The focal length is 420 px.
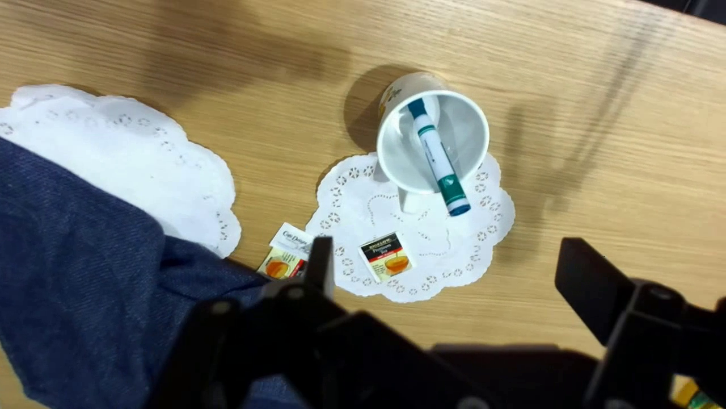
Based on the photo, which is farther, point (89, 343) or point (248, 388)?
point (89, 343)

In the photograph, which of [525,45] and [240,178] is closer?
[525,45]

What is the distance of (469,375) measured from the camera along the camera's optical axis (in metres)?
0.084

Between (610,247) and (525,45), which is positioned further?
(610,247)

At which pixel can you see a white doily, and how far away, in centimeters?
[434,241], 51.5 centimeters

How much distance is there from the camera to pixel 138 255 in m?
0.450

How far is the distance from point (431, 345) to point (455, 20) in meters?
0.447

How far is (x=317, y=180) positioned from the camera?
0.457 metres

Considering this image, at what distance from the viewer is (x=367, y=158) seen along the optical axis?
44.5 centimetres

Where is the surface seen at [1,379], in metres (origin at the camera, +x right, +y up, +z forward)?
(-0.518, -0.246, 0.593)

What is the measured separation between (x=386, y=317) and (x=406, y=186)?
27.5 cm

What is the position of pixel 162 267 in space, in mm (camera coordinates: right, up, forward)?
(-227, -68, 464)

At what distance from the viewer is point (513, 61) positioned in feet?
1.333

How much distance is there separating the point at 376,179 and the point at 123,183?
269 mm

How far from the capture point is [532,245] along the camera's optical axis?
0.534 m

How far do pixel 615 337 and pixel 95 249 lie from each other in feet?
1.715

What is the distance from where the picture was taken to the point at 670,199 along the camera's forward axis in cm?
51.2

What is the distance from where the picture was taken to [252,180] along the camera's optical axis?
450 millimetres
